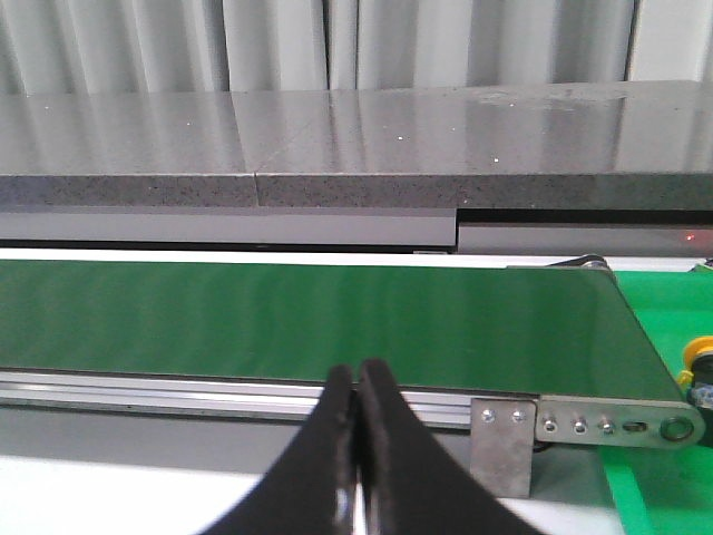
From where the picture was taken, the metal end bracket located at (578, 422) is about 11.3 inches away.
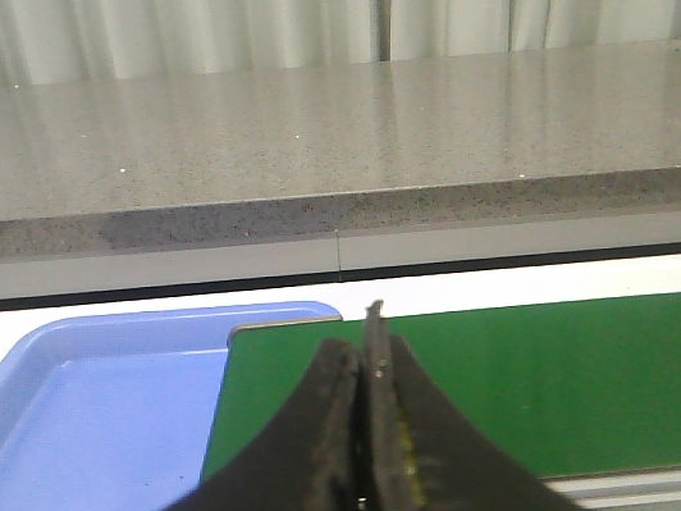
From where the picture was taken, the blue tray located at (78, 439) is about 17.4 inches away.
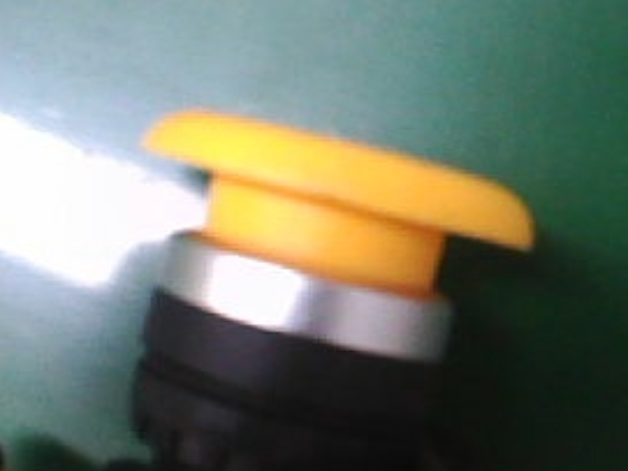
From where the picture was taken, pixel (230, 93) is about 5.2 inches away.
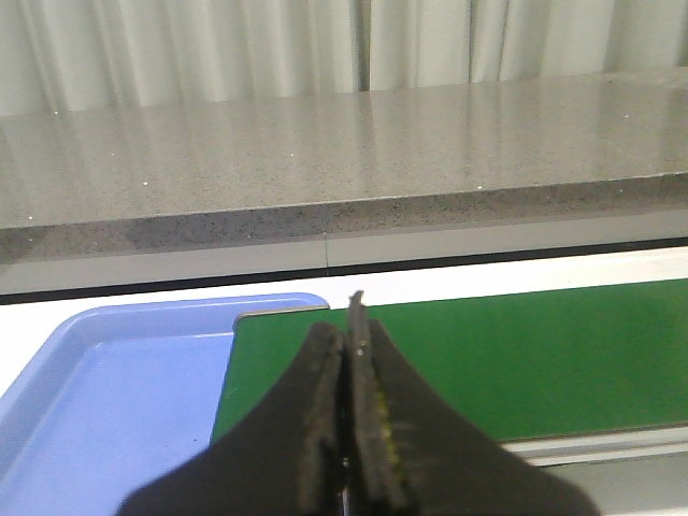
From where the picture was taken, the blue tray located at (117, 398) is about 17.5 inches away.
